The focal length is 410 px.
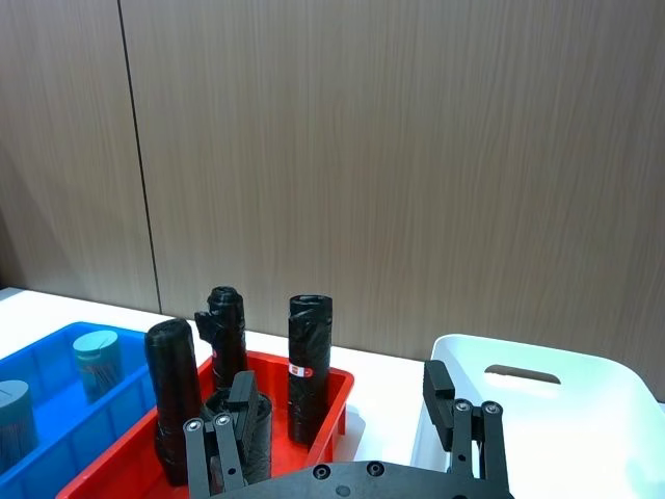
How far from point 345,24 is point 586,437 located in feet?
1.834

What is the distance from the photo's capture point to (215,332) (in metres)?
0.449

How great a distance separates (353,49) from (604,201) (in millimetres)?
361

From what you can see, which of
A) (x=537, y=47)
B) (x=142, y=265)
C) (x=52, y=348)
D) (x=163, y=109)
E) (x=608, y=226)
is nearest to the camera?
(x=537, y=47)

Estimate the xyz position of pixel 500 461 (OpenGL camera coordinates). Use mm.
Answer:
(50, -62, -119)

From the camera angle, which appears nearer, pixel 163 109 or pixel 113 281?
pixel 163 109

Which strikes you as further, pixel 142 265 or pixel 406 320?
pixel 142 265

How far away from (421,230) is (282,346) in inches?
11.41

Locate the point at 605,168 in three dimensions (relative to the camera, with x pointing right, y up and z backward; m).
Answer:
(0.324, 0.096, -0.478)

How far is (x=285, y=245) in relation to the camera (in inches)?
25.11

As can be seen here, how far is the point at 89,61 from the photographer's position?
2.096 ft

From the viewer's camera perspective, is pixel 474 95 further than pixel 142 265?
No

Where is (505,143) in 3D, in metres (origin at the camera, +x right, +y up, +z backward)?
(0.216, 0.131, -0.502)

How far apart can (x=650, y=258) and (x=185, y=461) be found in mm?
572

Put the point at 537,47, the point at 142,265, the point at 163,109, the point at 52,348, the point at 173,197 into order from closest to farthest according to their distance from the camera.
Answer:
the point at 537,47 → the point at 52,348 → the point at 163,109 → the point at 173,197 → the point at 142,265

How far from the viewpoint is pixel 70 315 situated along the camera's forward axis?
0.749m

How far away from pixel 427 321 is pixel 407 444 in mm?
191

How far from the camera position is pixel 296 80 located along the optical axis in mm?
557

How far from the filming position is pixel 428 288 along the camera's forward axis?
58.9cm

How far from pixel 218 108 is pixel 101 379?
0.400 meters

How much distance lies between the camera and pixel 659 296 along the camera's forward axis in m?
0.502

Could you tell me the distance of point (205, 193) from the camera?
0.653 m

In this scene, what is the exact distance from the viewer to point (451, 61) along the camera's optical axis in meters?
0.493
